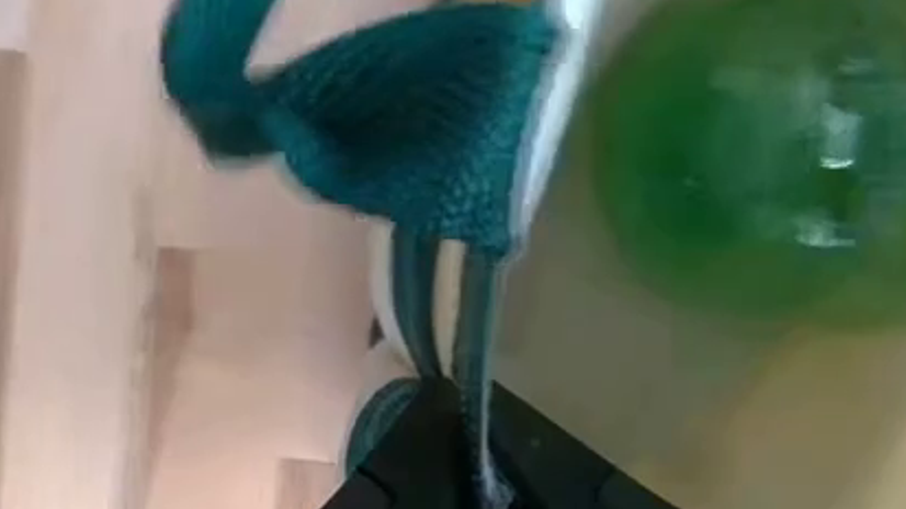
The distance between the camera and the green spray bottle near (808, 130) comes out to 222 mm.
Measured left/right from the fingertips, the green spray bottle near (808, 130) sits 117 mm to the right.
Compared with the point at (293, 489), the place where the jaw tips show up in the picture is higher.
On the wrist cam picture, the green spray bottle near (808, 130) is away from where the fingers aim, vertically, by 23 mm up.
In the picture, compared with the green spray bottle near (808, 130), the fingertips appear lower.
